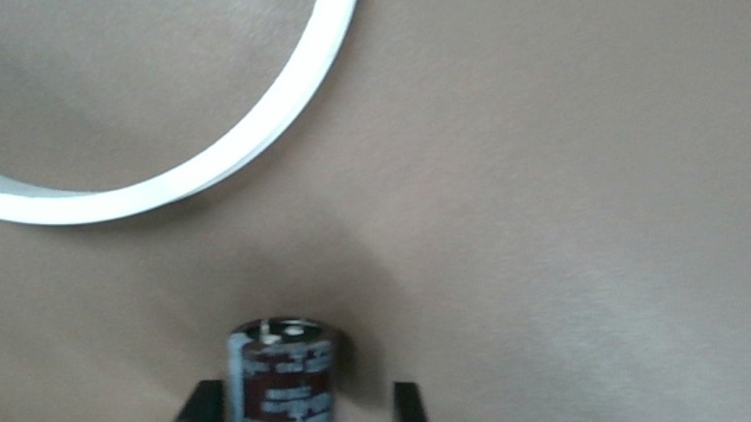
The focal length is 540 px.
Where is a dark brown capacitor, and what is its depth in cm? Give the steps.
Location: (284, 421)
Opposite edges: (230, 413), (333, 417)
Apparent span = √((333 - 230)² + (417 - 413)²) = 103 px
Actual span ≈ 2.8 cm
Distance = focal length · actual span / apparent span = 540 · 2.8 / 103 = 14.7 cm
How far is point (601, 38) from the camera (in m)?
0.15
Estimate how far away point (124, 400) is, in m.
0.17
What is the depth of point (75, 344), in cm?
16.8
